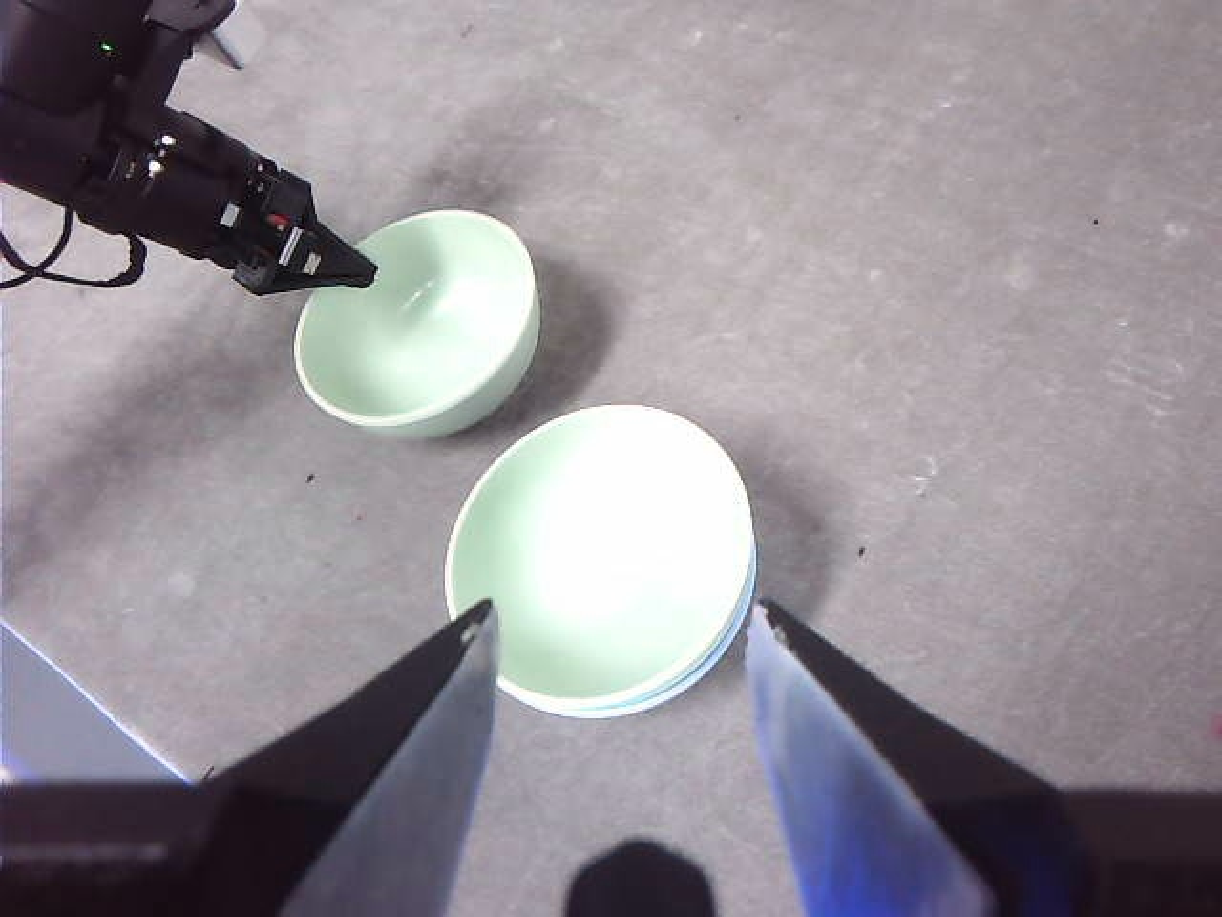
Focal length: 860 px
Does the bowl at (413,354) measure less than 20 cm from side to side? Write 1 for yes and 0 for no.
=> 1
